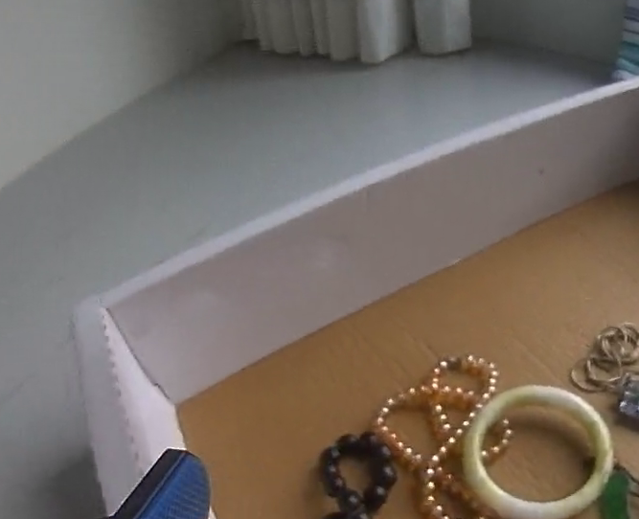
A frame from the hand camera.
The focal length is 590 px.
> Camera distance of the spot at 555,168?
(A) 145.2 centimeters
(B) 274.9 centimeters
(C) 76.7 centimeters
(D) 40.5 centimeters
(D)
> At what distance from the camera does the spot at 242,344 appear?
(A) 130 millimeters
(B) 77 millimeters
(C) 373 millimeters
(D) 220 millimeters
(C)
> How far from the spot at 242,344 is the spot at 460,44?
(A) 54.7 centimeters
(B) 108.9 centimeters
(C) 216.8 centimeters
(A)
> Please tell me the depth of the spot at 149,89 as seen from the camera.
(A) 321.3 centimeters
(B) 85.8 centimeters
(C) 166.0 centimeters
(B)
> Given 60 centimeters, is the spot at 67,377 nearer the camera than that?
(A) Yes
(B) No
(A)
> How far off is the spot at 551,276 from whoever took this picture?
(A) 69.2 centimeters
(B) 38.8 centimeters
(B)
